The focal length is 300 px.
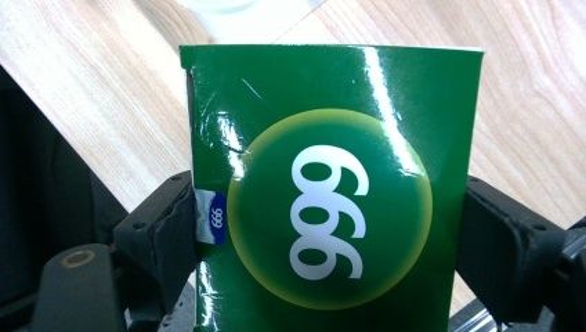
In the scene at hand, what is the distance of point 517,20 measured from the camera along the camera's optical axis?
0.231m

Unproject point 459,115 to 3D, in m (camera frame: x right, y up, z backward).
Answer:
(0.041, 0.012, -0.073)

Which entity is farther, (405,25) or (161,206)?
(405,25)

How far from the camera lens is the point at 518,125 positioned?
0.238 meters

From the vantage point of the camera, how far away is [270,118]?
74 mm

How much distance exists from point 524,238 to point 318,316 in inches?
2.08

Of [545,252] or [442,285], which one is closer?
[545,252]

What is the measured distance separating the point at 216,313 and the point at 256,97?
0.200 ft

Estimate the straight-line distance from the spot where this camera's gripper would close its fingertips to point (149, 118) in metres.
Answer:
0.171

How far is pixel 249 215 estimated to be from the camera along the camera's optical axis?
0.258ft

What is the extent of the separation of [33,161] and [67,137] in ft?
0.307

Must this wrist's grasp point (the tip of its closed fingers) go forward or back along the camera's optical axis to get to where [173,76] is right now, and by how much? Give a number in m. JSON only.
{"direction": "forward", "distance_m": 0.115}

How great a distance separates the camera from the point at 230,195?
0.078m

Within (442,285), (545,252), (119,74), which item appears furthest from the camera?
(119,74)

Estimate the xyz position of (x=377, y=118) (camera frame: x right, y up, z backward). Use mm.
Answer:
(21, 12, -73)

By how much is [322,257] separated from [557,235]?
51mm

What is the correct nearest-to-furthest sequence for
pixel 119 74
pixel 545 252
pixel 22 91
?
pixel 545 252 → pixel 119 74 → pixel 22 91

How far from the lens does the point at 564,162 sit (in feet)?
0.791

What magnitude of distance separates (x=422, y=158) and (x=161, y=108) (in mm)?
207

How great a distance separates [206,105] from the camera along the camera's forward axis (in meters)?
0.075

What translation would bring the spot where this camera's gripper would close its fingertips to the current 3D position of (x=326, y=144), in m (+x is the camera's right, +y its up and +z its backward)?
(0.000, 0.012, 0.038)

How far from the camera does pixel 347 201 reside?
0.076 metres

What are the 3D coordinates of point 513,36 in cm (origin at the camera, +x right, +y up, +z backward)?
(17.2, 10.1, -23.2)

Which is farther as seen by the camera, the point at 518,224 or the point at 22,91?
the point at 22,91

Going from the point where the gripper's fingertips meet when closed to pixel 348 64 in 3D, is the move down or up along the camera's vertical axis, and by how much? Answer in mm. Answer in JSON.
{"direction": "up", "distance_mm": 30}

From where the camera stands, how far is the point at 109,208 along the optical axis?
34.7 centimetres
